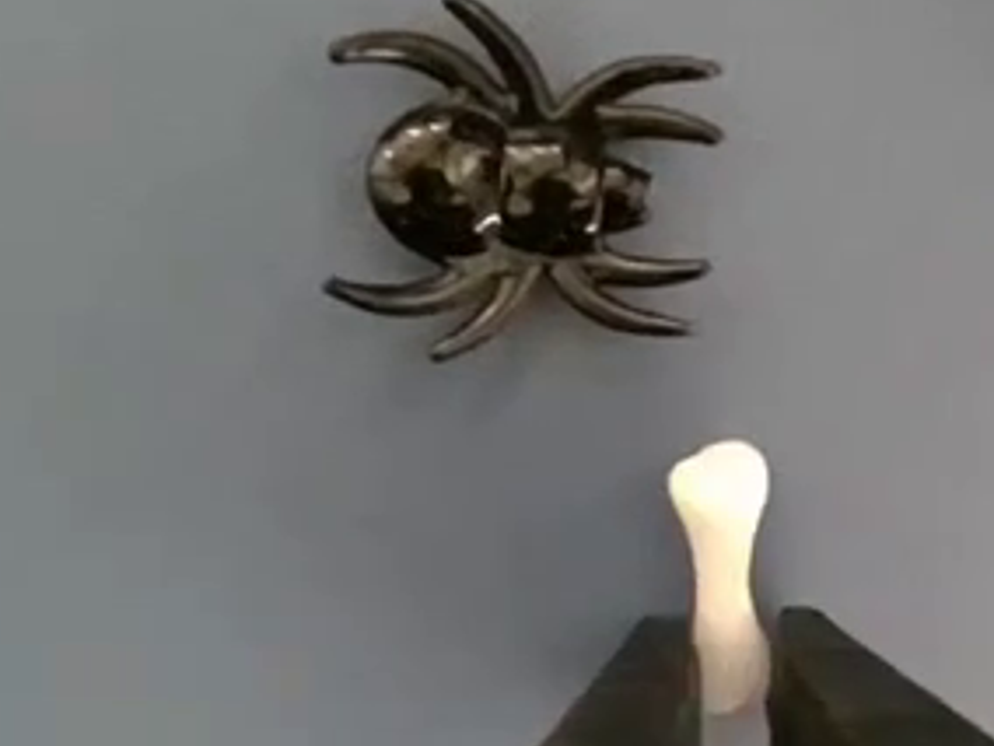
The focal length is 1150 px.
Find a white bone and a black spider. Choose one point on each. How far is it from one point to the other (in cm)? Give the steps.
White bone: at (722, 478), depth: about 10.5 cm
Black spider: at (502, 190), depth: about 9.2 cm
Difference across the image: about 3.0 cm
Depth difference = 10.5 - 9.2 = 1.3 cm
Straight-line distance = sqrt(difference across the image^2 + depth difference^2) = sqrt(3.0^2 + 1.3^2) = 3.3 cm
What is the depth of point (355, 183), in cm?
9.2
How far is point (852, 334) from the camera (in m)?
0.105
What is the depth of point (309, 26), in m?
0.089
